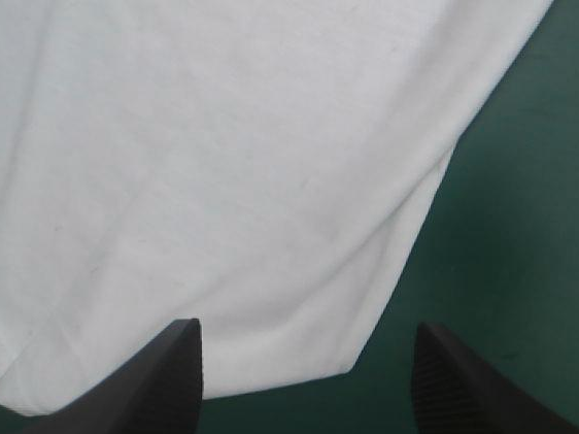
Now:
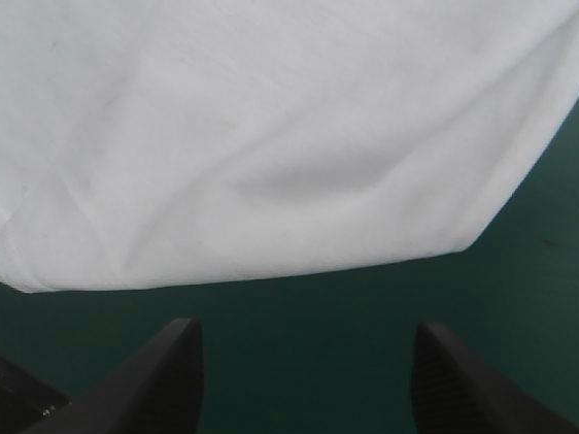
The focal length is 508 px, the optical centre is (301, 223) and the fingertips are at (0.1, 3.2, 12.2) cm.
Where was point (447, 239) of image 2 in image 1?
[333, 364]
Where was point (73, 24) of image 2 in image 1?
[70, 216]
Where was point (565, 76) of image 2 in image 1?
[392, 253]
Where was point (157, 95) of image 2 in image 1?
[128, 264]
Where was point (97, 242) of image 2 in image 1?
[82, 375]
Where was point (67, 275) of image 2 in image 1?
[59, 402]
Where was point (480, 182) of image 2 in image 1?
[350, 323]
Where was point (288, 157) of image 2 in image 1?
[220, 306]
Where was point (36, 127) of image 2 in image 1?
[40, 287]
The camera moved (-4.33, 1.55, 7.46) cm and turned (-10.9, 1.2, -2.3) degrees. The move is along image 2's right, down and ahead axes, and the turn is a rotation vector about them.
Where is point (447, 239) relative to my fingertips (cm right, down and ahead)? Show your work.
In image 1: (333, 364)
Lens distortion: small
Without the rotation = (333, 364) rotated by (10.9, -1.2, 2.3) degrees = (318, 265)
Disparity in x = 318 − 447 = -129 px
Pixels from centre = 318 − 301 = 17 px
Depth = (focal length × move right − pixels from centre × move ahead) ÷ disparity = (508 × (-4.33) − 17 × 7.46) ÷ (-129) = (-2199.64 − 126.82) ÷ (-129) = -2326.46 ÷ (-129) = 18.0 cm
Right of the camera = (x − centre x) × depth ÷ focal length = (447 − 301) × 18.0 ÷ 508 = 5.2 cm
Down from the camera = (y − centre y) × depth ÷ focal length = (239 − 223) × 18.0 ÷ 508 = 0.6 cm
Offset = (right, down, depth) − fingertips = (5.2, 0.6, 18.0) − (0.1, 3.2, 12.2) = (5.1, -2.6, 5.8) cm
Between the fingers? no
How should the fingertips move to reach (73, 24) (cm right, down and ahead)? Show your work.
In image 1: (70, 216)
Lens distortion: small
Without the rotation = (70, 216) rotated by (10.9, -1.2, 2.3) degrees = (54, 107)
Disparity in y = 107 − 24 = 83 px
Pixels from centre = 107 − 223 = -116 px
Depth = (focal length × move down − pixels from centre × move ahead) ÷ disparity = (508 × 1.55 − (-116) × 7.46) ÷ 83 = (787.4 − (-865.36)) ÷ 83 = 1652.76 ÷ 83 = 19.9 cm
Right of the camera ≈ -8.8 cm
Down from the camera ≈ -7.7 cm
Offset = (right, down, depth) − fingertips = (-8.8, -7.7, 19.9) − (0.1, 3.2, 12.2) = (-8.9, -10.9, 7.7) cm
Between the fingers? no
